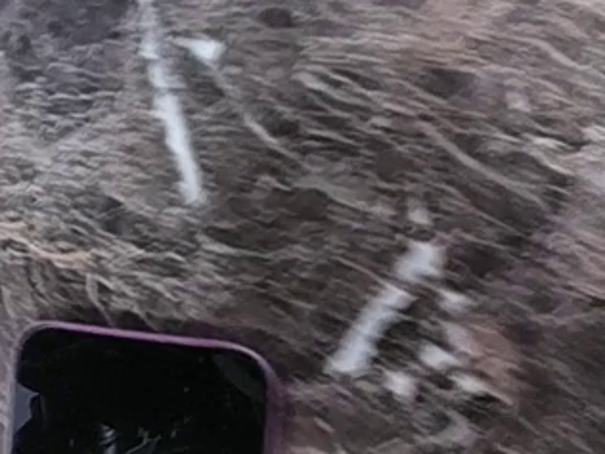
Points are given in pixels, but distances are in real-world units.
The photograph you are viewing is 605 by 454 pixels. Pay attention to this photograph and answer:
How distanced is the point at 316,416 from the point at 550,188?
77mm

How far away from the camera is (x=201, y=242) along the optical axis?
16.2 cm

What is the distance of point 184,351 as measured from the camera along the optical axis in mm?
158

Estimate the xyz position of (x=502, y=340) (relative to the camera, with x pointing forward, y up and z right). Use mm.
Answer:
(146, -26, 46)

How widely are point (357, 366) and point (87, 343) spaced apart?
2.74 inches

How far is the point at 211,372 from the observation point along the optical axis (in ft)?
0.51

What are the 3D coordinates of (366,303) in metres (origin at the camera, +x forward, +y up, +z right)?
(0.153, -0.018, 0.015)

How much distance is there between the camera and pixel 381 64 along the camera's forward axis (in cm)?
16.0

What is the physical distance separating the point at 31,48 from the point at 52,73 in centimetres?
1.3

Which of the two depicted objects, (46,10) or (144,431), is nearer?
(144,431)

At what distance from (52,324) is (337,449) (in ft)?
0.26

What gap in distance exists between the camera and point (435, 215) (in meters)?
0.15

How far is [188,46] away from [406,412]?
10.9 centimetres

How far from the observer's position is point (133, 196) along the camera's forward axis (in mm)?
167

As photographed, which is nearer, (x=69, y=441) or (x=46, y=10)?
(x=69, y=441)

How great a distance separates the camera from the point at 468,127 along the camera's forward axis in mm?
154

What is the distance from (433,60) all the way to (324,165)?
0.04 metres

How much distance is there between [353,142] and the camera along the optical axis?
0.16m

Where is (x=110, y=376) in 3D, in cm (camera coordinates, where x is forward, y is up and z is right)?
(16.1, -3.8, -4.9)

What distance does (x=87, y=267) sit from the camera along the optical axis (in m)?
0.17

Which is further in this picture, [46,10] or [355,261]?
[46,10]
